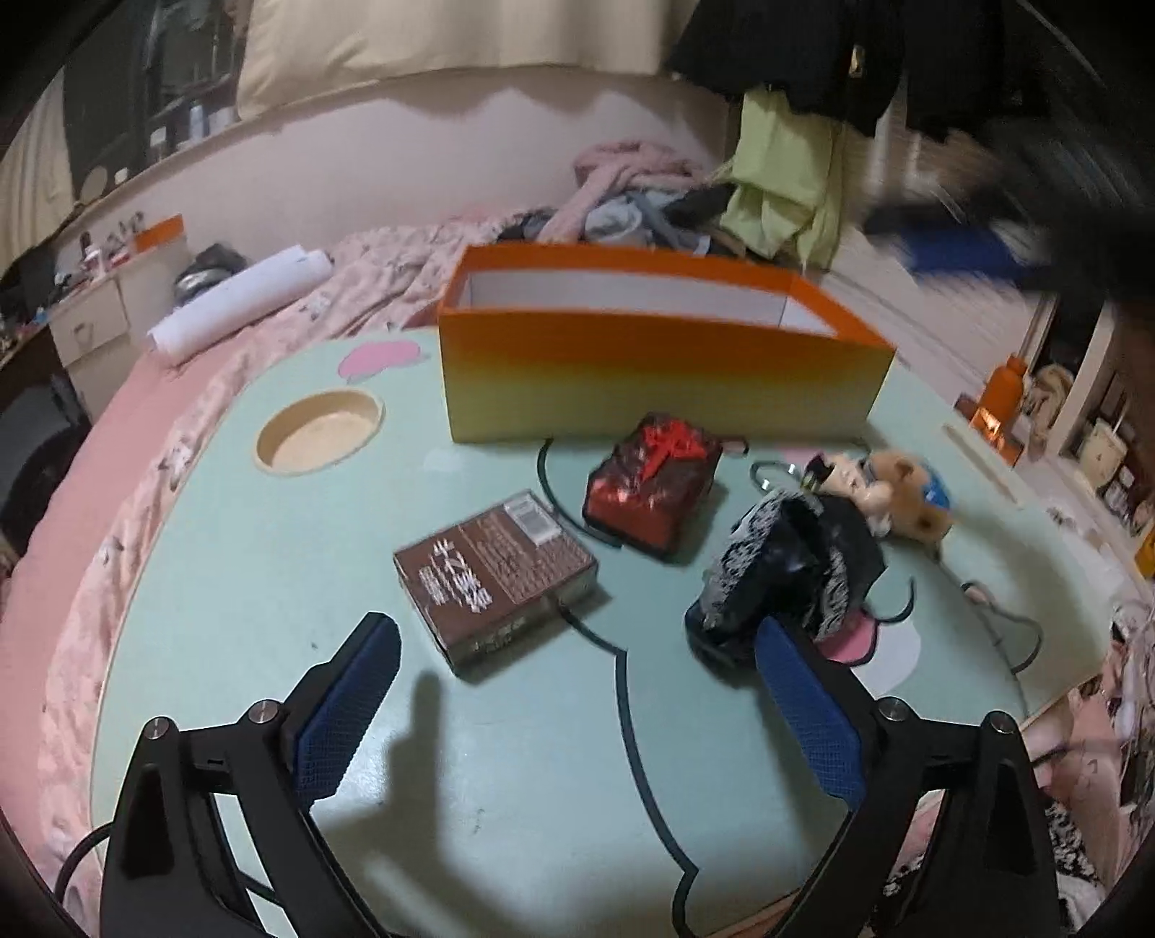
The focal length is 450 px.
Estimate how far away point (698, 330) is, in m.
0.174
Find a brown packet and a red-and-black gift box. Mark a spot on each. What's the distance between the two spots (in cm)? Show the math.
Brown packet: at (498, 577), depth ≈ 13.0 cm
Red-and-black gift box: at (653, 483), depth ≈ 15.9 cm
Offset in the image plane ≈ 5.9 cm
Depth offset = 15.9 − 13.0 = 2.9 cm
Straight-line distance = √(offset in the image plane² + depth offset²) = √(5.9² + 2.9²) = 6.6 cm
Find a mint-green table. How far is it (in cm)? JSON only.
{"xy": [447, 721], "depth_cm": 11.5}
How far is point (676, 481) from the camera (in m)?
0.160
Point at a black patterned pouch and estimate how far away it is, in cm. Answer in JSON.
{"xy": [779, 577], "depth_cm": 11.1}
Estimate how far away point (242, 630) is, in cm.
12.4
